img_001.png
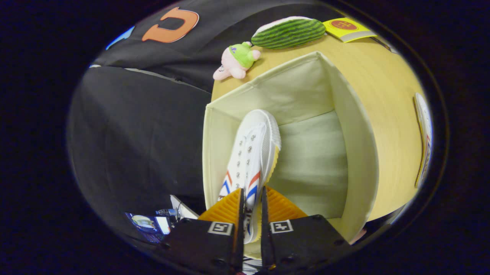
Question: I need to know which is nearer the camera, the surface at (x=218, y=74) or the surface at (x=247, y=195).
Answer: the surface at (x=247, y=195)

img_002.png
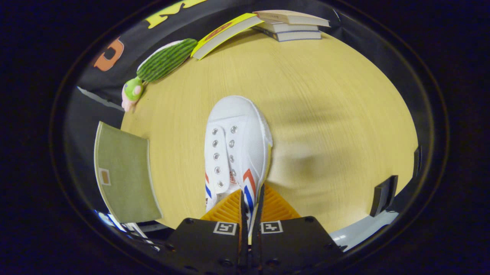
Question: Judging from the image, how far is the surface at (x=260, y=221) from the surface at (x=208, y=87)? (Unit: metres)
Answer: 0.284 m

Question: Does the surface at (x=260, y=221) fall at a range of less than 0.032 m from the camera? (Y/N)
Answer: N

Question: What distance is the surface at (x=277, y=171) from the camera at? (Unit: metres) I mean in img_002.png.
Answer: 0.160 m

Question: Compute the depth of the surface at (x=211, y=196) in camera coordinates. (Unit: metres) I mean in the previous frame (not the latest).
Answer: 0.168 m

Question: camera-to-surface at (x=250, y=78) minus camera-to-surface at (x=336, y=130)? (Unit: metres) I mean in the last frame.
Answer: 0.068 m

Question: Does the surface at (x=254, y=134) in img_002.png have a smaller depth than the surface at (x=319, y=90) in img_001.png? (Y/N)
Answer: Y

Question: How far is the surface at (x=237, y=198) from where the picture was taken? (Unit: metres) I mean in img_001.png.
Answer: 0.116 m

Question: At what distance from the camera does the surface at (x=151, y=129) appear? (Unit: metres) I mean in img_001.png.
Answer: 0.627 m

